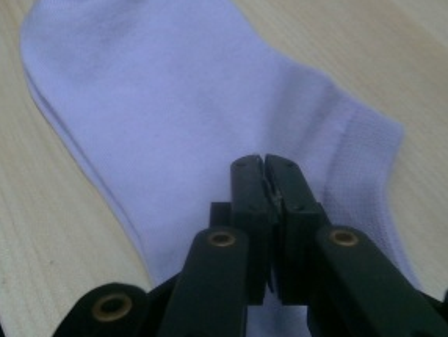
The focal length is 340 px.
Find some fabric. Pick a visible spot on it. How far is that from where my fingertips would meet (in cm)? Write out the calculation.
Where the fingertips would meet: at (256, 179), depth ≈ 11.2 cm
Fabric: at (168, 96), depth ≈ 11.5 cm
Forward = object depth - fingertip depth = 11.5 - 11.2 = 0.3 cm
Right of the fingertips ≈ -2.9 cm
Down from the fingertips ≈ -2.8 cm
Total distance = √(forward² + right² + down²) = √(0.3² + (-2.9)² + (-2.8)²) = 4.0 cm
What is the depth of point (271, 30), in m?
0.146
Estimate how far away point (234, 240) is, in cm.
6.6
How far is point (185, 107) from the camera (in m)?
0.112
